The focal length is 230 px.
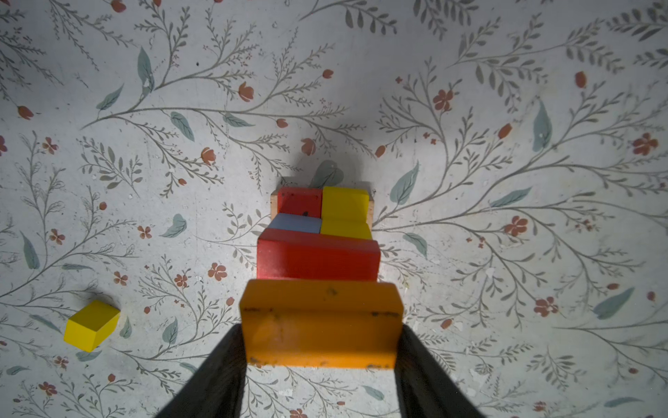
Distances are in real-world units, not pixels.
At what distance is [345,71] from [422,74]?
0.168 ft

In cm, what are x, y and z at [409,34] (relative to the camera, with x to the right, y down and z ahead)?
(5.6, -10.2, 15.0)

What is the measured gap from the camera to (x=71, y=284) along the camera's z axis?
0.219 m

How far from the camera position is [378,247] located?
115mm

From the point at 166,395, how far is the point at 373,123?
1.077 ft

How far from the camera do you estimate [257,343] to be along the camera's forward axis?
0.084 metres

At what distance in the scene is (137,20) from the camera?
0.158 m

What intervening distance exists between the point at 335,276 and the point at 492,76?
0.519ft

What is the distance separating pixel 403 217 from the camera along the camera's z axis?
0.182m

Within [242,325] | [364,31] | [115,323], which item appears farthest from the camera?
[115,323]

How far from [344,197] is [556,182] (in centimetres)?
15.5

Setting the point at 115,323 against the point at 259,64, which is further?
the point at 115,323

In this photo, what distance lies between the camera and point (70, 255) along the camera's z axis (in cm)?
21.1

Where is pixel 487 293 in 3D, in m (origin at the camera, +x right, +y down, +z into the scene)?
(0.137, 0.069, 0.193)

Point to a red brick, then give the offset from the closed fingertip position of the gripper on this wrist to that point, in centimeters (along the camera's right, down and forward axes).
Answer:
(317, 253), offset (-0.1, -2.8, 1.6)

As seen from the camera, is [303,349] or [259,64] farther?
[259,64]

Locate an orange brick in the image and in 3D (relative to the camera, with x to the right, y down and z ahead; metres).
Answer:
(322, 311), at (0.000, 0.035, 0.081)

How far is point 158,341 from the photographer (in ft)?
0.756

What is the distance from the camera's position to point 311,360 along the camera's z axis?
0.086m
